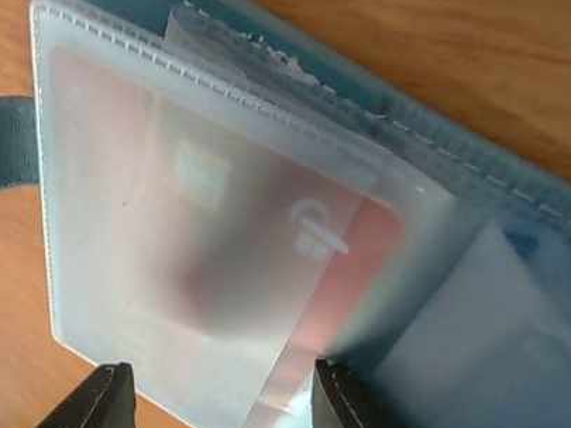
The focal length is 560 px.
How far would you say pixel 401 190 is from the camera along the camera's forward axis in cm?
6.5

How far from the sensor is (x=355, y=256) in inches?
2.90

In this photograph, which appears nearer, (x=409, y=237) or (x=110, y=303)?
(x=409, y=237)

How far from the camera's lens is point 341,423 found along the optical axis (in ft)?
0.255

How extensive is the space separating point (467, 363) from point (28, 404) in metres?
0.252

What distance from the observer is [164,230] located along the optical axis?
88mm

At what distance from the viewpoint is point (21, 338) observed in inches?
8.44

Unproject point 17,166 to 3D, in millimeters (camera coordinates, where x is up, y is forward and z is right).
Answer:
(8, 90, -46)

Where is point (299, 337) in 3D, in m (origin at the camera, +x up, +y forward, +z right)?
(-0.019, 0.089, 0.002)

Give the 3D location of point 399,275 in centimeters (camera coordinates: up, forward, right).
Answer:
(-0.8, 7.2, 1.4)

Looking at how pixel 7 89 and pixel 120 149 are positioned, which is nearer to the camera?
pixel 120 149

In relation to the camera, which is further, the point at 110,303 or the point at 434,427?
the point at 110,303

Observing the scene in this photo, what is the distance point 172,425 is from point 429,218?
12.3 cm

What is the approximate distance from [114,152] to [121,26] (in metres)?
0.020

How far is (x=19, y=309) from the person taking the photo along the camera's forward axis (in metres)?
0.197

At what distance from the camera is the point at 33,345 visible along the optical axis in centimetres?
20.9

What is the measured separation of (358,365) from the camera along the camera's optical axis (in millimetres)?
86

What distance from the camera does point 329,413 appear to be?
86mm

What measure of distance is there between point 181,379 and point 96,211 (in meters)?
0.043
